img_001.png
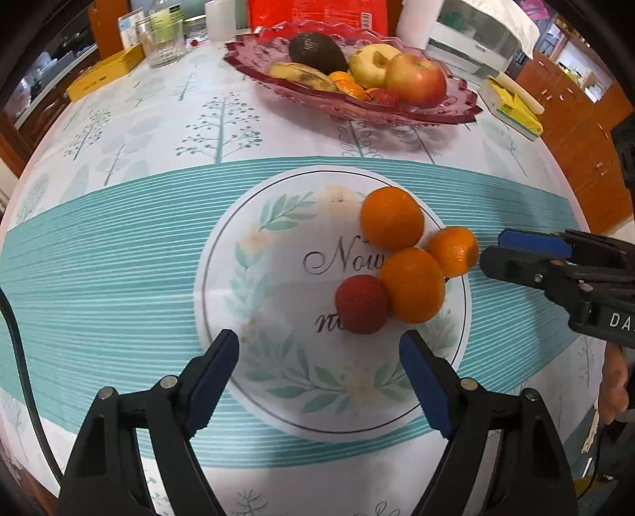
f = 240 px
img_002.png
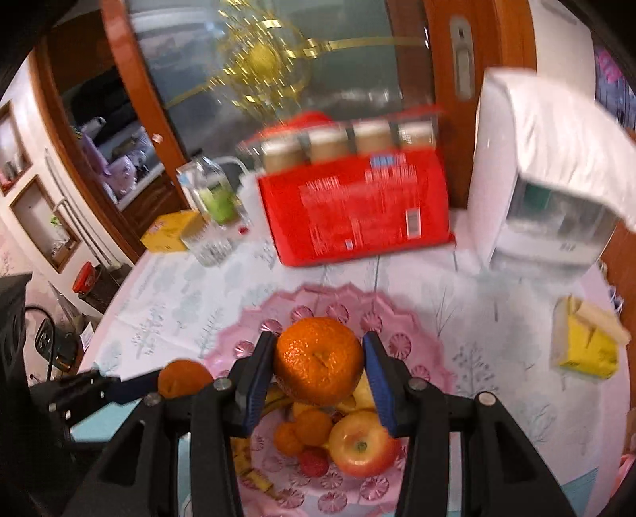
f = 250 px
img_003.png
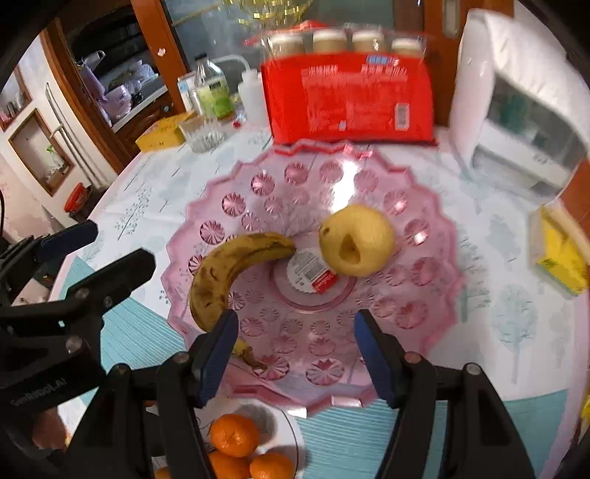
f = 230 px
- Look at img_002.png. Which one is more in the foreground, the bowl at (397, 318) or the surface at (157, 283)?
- The bowl at (397, 318).
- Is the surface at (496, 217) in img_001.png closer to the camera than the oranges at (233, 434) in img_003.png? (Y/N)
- N.
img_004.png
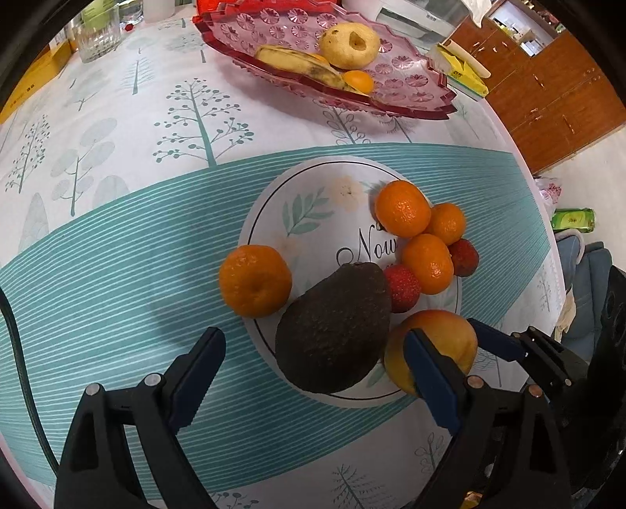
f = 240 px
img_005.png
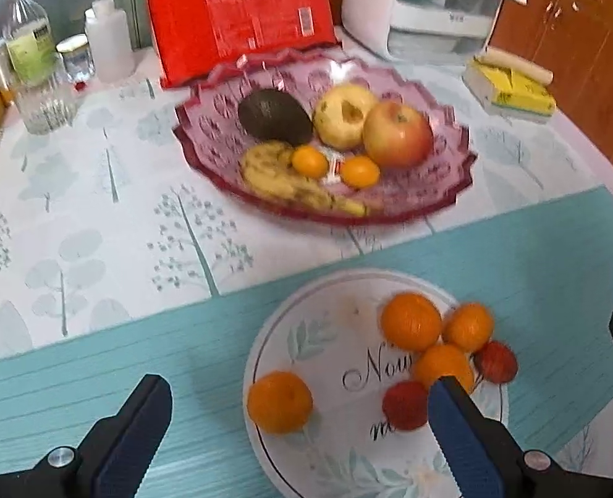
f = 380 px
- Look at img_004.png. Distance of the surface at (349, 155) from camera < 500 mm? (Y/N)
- Y.
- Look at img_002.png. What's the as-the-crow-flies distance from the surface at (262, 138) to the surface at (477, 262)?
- 390 mm.
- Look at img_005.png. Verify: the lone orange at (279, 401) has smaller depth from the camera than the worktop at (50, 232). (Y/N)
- Y.
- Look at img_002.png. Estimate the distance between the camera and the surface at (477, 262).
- 339 mm.
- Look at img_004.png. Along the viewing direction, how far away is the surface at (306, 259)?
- 165 mm.
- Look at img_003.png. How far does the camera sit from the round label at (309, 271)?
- 242 mm.
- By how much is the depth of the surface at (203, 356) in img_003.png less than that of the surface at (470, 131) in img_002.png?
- 236 mm.
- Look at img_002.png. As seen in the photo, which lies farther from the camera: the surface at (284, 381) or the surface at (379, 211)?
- The surface at (379, 211).
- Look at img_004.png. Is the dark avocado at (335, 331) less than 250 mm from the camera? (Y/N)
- Y.
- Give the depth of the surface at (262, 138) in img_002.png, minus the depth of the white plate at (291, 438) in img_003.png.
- 151 mm.
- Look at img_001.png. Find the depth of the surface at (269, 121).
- 208 mm.
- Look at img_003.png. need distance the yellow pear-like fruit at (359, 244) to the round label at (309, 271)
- 71 mm.
